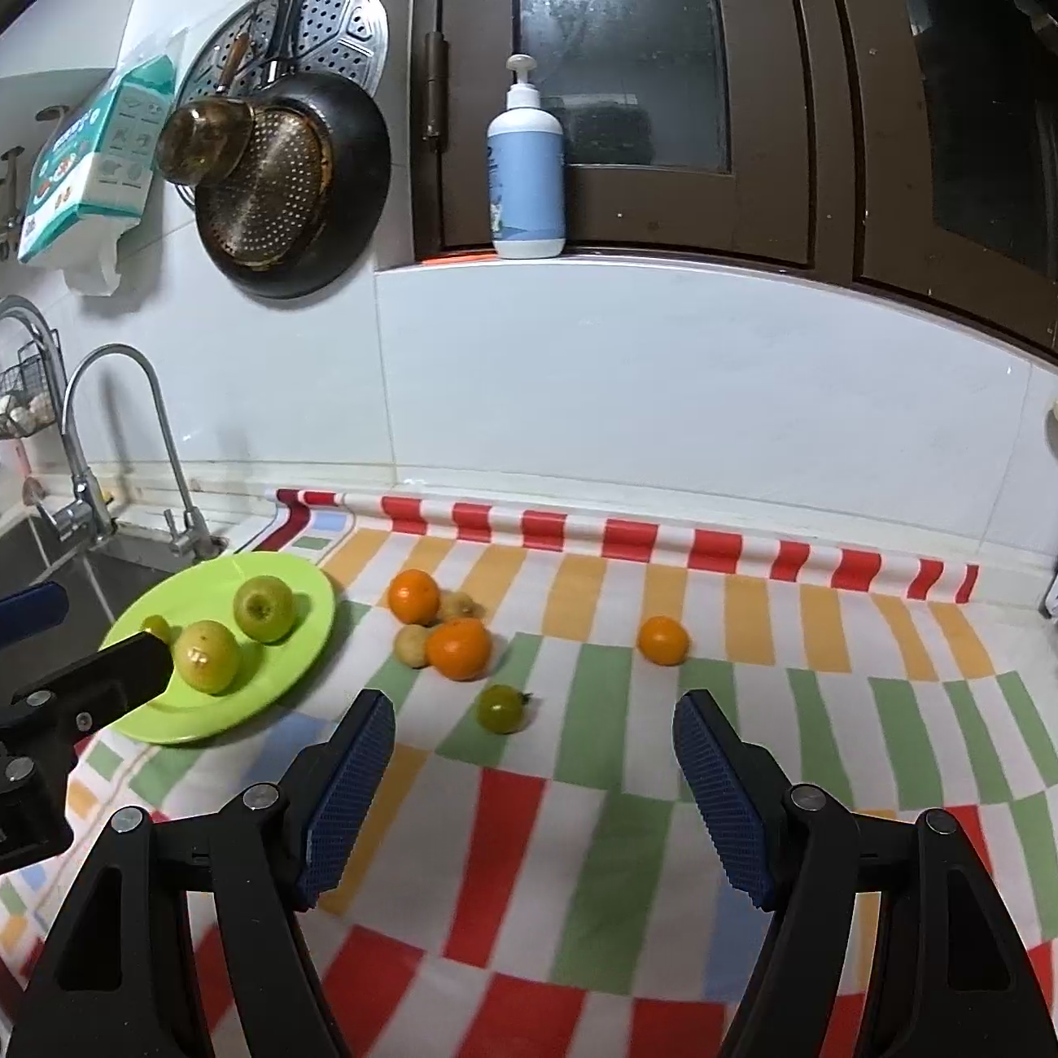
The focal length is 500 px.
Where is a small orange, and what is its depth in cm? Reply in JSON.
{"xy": [663, 640], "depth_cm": 31.9}
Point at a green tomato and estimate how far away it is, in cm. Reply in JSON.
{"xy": [500, 706], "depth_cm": 27.6}
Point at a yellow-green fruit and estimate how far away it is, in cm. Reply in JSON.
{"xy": [206, 656], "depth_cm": 27.1}
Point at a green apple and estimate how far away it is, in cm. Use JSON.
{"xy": [264, 609], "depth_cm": 32.1}
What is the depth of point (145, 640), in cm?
10.6
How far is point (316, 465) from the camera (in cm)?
49.4
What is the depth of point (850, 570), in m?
0.38
